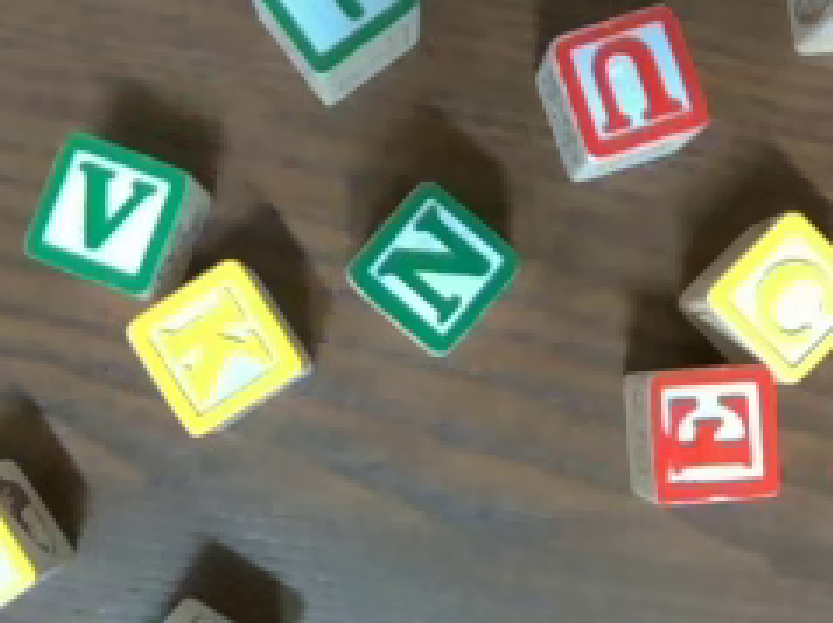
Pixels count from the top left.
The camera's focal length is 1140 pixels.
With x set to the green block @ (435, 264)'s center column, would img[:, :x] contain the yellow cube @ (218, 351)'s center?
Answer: yes
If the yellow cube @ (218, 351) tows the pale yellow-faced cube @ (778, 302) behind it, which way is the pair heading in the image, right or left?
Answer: left
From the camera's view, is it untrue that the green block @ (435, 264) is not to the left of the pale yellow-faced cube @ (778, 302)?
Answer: yes
